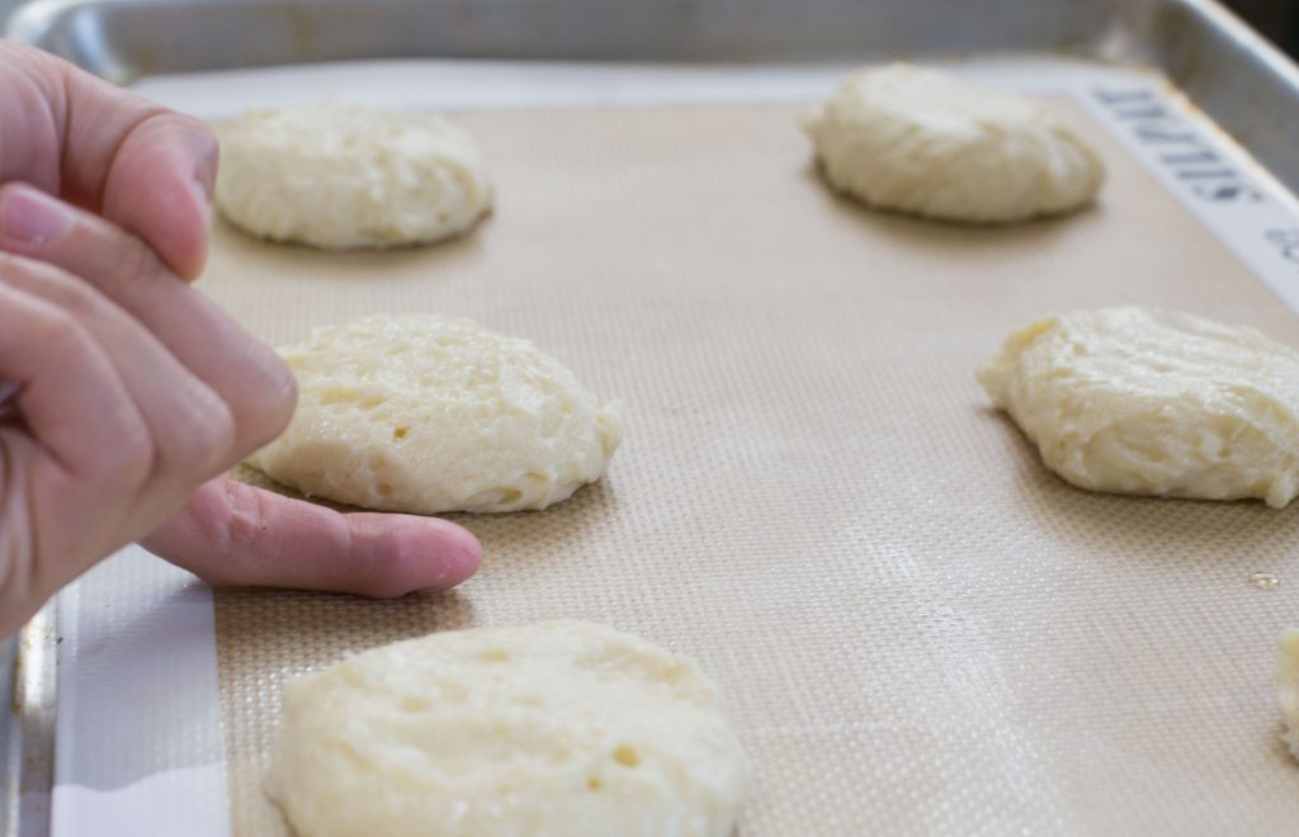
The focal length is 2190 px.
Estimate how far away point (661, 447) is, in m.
0.432
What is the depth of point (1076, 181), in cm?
53.2
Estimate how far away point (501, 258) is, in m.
0.506
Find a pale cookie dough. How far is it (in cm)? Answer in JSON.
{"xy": [435, 421], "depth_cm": 40.3}
